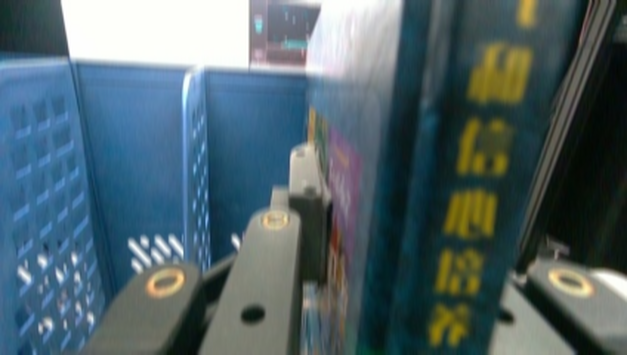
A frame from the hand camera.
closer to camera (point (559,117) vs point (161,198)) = point (161,198)
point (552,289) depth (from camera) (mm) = 60
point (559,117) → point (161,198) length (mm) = 1491
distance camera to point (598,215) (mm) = 1217
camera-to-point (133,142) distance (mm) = 231
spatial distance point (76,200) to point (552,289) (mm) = 255
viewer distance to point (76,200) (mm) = 213
